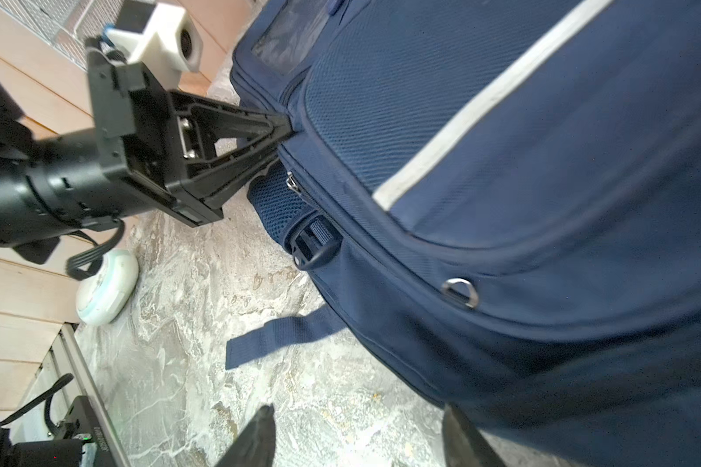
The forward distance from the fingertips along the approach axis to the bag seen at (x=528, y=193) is 30 millimetres.
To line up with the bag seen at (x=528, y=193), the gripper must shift right.
